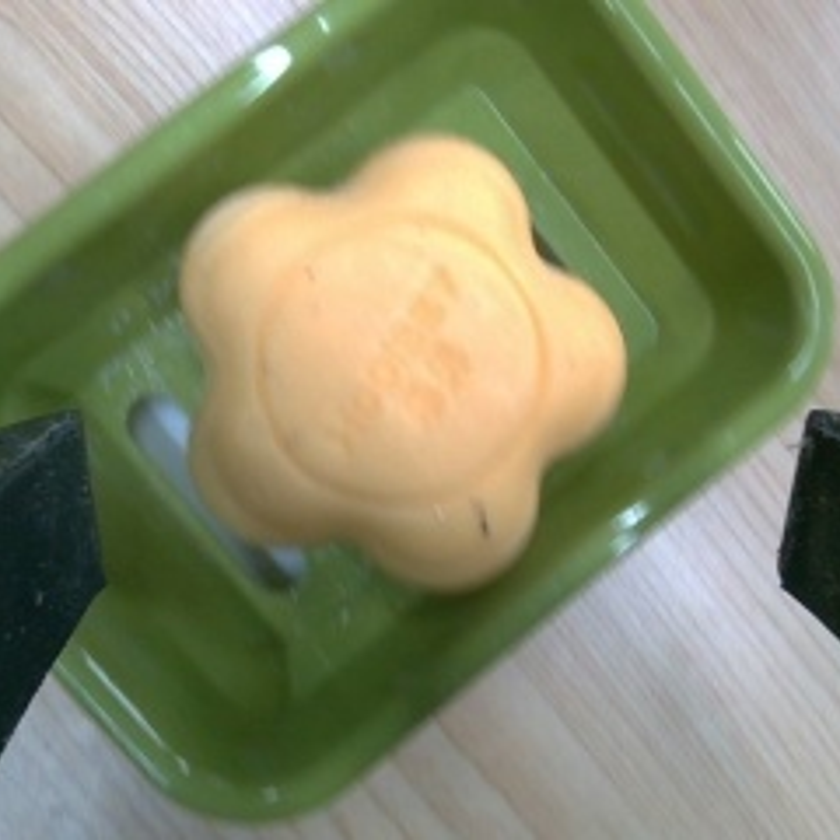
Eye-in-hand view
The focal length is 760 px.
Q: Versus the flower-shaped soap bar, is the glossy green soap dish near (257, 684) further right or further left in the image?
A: left
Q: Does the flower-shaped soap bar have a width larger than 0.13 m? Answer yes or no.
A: no
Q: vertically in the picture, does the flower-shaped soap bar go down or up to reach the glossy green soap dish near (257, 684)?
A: down
